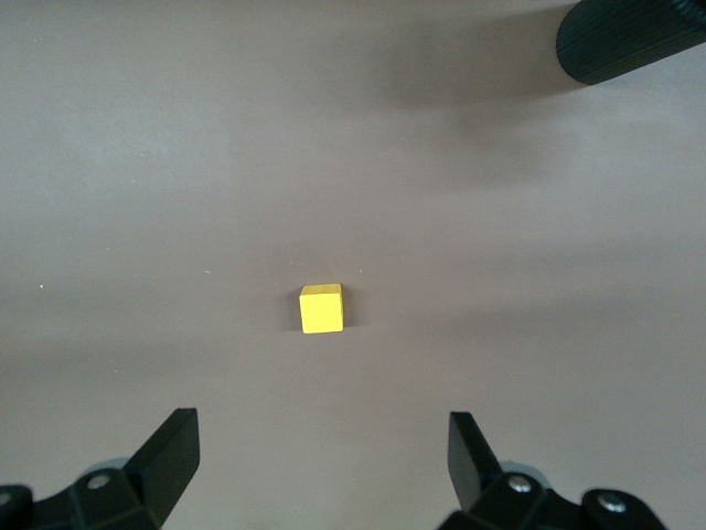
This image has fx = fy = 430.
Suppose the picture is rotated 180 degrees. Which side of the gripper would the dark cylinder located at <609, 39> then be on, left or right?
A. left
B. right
A
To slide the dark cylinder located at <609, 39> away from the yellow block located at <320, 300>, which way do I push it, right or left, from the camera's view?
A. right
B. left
A
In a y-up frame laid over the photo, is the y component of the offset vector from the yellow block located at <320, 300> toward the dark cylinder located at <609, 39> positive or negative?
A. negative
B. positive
B
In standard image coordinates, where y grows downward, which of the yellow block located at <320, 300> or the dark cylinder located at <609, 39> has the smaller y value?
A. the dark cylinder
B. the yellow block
A
